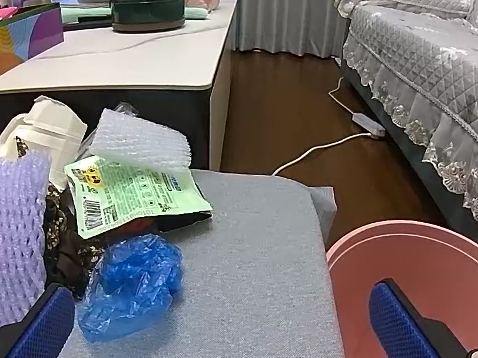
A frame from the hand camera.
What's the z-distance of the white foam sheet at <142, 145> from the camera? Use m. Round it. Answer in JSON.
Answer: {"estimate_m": 0.31}
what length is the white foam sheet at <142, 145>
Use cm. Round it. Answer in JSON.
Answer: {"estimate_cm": 9}
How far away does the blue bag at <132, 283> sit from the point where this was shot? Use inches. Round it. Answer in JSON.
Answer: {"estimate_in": 10}
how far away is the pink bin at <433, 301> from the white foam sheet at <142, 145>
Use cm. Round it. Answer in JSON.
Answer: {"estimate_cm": 40}
